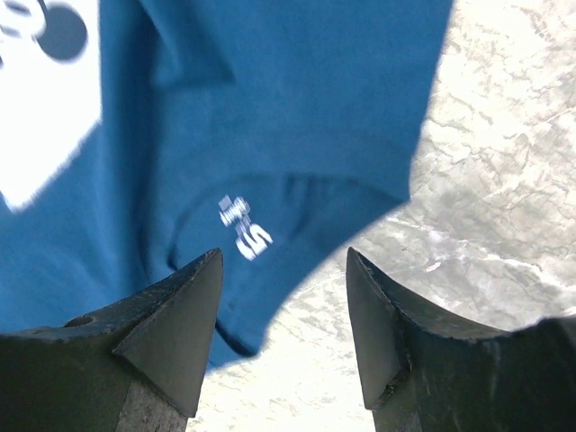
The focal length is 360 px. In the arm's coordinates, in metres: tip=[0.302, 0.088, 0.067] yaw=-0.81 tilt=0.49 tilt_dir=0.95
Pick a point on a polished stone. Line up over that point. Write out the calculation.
Polished stone: at (482, 240)
Going straight down, the gripper lands at: (296, 210)
Gap right in the picture ~ 0.104 m
Gap up in the picture ~ -0.017 m
Picture right, in the arm's axes = (cos(yaw), sin(yaw)) = (cos(-0.81), sin(-0.81)) = (0.689, -0.724)
Picture up, in the arm's axes = (-sin(yaw), cos(yaw)) = (0.724, 0.689)
Move = gap right * picture right + gap up * picture up = 0.104 * (0.689, -0.724) + (-0.017) * (0.724, 0.689) = (0.059, -0.087) m
Target = tip + move = (0.302, 0.088) + (0.059, -0.087) = (0.361, 0.001) m
Distance to move = sqrt(0.059**2 + (-0.087)**2) = 0.105 m
Lined up before moving (within 0.02 m)? 0.105 >= 0.02, so no
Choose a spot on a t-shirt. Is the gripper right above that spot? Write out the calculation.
T-shirt: at (176, 130)
Going straight down, the gripper lands at: (296, 210)
Gap right in the picture ~ -0.065 m
Gap up in the picture ~ 0.044 m
Picture right, in the arm's axes = (cos(yaw), sin(yaw)) = (cos(-0.81), sin(-0.81)) = (0.689, -0.724)
Picture up, in the arm's axes = (-sin(yaw), cos(yaw)) = (0.724, 0.689)
Move = gap right * picture right + gap up * picture up = -0.065 * (0.689, -0.724) + 0.044 * (0.724, 0.689) = (-0.013, 0.077) m
Target = tip + move = (0.302, 0.088) + (-0.013, 0.077) = (0.289, 0.165) m
Distance to move = sqrt((-0.013)**2 + 0.077**2) = 0.078 m
Lined up (within 0.02 m)? 0.078 >= 0.02, so no
